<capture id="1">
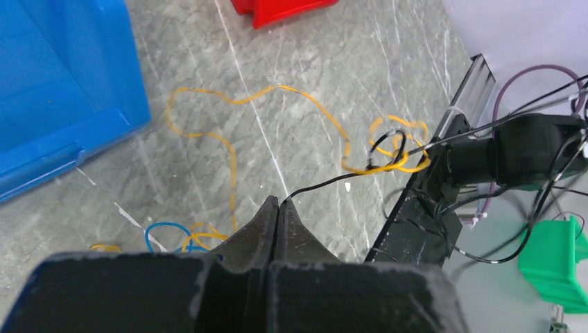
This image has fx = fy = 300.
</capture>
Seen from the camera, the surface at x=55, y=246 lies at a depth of 18.4 cm.
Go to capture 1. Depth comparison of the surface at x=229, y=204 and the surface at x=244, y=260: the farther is the surface at x=229, y=204.
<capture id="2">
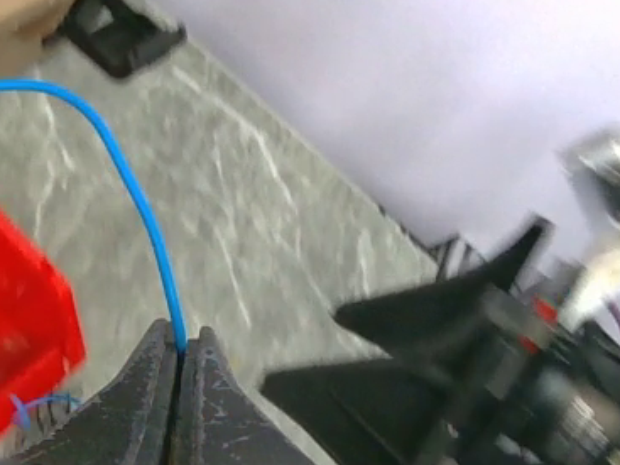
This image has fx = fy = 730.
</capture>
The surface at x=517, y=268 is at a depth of 37.1 cm.
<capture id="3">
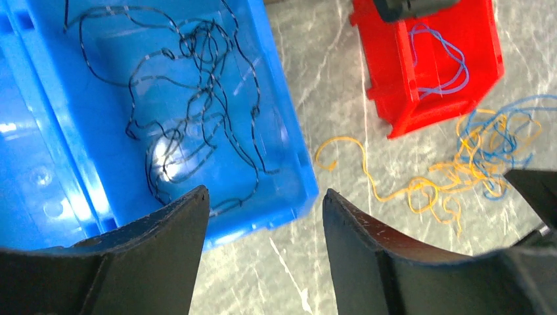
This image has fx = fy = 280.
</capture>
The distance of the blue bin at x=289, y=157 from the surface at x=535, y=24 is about 44.8 cm.
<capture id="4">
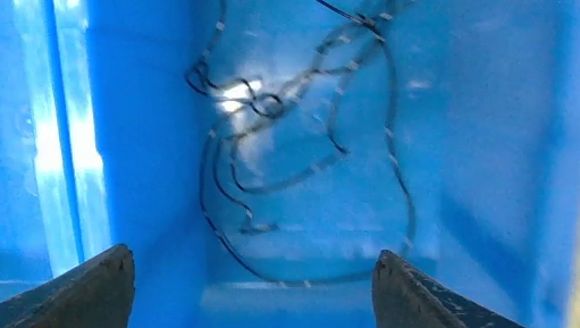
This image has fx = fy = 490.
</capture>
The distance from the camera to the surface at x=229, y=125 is 25.2 cm.
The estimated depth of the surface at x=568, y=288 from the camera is 14.7 cm.
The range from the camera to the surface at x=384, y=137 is 25.0 cm.
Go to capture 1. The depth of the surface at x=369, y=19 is 39.9 cm.
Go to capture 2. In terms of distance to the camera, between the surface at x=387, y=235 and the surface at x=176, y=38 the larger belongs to the surface at x=387, y=235.
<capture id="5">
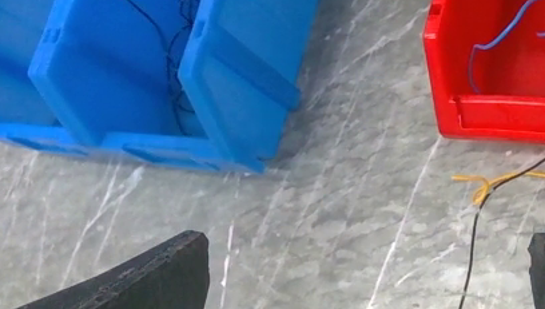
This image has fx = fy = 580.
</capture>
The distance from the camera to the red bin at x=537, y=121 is 30.0 cm.
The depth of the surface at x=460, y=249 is 34.1 cm.
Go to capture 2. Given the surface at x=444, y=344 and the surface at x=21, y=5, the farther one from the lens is the surface at x=21, y=5.
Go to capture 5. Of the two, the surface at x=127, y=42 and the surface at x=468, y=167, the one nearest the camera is the surface at x=468, y=167.
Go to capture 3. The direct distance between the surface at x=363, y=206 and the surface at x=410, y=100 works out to 14.6 cm.
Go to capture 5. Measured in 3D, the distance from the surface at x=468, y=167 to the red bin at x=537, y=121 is 6.5 cm.
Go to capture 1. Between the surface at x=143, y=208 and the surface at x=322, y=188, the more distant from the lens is the surface at x=322, y=188.
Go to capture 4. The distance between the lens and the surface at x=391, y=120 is 24.8 cm.
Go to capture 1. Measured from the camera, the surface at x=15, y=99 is 18.0 cm away.
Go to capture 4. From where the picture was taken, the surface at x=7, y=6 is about 24.7 cm away.
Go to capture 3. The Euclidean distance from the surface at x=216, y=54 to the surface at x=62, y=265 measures 28.2 cm.
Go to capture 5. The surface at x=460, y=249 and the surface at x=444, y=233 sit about 1.5 cm from each other.
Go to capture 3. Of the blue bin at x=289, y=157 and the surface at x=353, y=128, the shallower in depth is the blue bin at x=289, y=157.
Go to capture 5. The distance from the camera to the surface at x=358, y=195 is 39.7 cm.
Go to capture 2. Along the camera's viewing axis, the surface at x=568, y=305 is 29.3 cm out.
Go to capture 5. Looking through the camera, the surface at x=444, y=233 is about 35.1 cm away.
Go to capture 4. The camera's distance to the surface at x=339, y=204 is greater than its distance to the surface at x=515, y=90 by 9.2 cm.
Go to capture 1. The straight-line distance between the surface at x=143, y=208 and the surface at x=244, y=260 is 17.1 cm.
